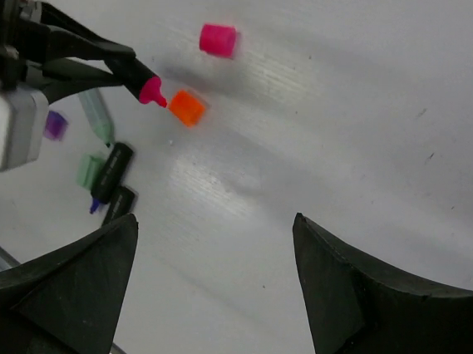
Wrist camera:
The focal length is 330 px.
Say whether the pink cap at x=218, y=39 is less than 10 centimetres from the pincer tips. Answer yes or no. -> no
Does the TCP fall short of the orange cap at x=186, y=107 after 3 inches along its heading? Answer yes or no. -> yes
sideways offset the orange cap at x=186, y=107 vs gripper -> Close to 1.3 inches to the left.
